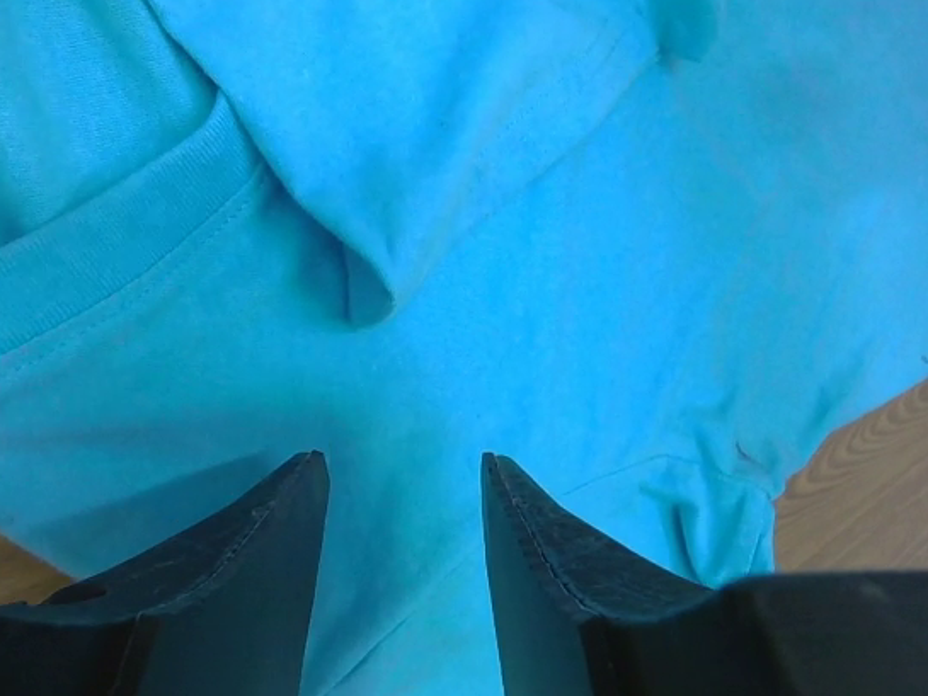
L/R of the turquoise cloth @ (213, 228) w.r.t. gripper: Left
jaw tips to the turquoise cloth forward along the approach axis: 3.4 centimeters
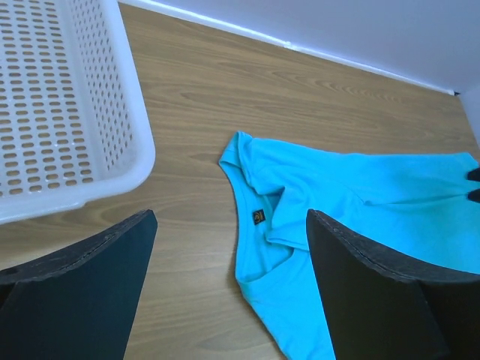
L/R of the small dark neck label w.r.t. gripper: Right
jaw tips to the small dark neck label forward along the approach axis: 12.8 centimeters
